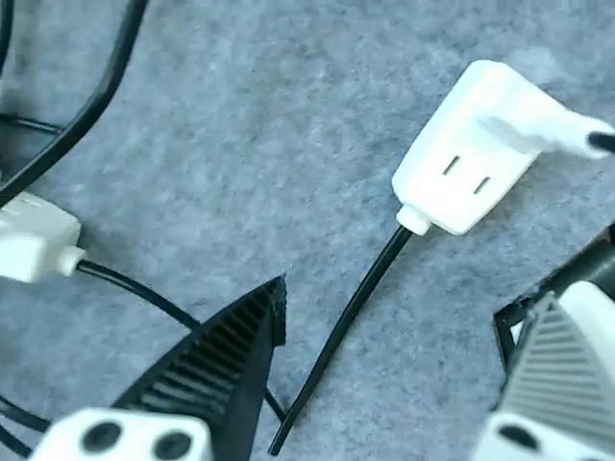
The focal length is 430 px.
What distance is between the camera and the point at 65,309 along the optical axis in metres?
0.197

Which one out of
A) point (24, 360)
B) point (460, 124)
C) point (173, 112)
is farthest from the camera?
point (24, 360)

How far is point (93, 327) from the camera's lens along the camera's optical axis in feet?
0.656

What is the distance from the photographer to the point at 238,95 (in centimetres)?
14.7

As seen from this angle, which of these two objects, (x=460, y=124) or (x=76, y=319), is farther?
(x=76, y=319)

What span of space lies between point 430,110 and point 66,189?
13.9 cm

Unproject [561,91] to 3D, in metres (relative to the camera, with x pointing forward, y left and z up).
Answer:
(0.139, -0.082, 0.045)

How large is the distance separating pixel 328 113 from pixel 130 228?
9.1cm

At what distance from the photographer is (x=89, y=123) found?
0.429ft

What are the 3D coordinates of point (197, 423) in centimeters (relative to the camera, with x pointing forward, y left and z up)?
(7.5, 1.9, -3.3)

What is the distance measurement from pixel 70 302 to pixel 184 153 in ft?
0.306

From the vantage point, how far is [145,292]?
170mm

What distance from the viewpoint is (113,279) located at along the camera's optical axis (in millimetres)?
168

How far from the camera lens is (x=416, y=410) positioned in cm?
20.5

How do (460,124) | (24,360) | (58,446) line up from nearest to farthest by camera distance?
(58,446) → (460,124) → (24,360)

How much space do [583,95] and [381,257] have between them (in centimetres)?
8.4

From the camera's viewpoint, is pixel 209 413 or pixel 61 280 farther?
pixel 61 280

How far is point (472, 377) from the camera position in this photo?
0.194 metres

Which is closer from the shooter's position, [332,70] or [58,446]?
[58,446]

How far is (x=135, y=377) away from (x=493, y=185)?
0.599 feet

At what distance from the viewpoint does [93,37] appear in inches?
5.65

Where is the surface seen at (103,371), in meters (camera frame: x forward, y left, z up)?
(0.212, 0.099, -0.068)
